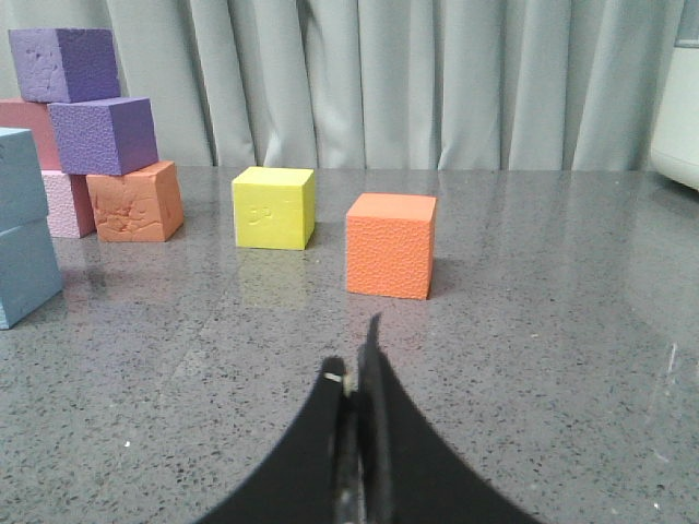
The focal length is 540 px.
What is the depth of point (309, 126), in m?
0.773
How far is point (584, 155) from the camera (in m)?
0.748
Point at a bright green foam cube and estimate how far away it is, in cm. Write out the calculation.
Pixel: (273, 197)
Endpoints: (234, 208), (314, 208)
Span in pixels = 314 - 234 = 80 px
Physical span ≈ 7.1 cm
Distance = focal length · physical span / span in pixels = 540 · 7.1 / 80 = 47.9 cm
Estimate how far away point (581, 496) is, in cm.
22.1
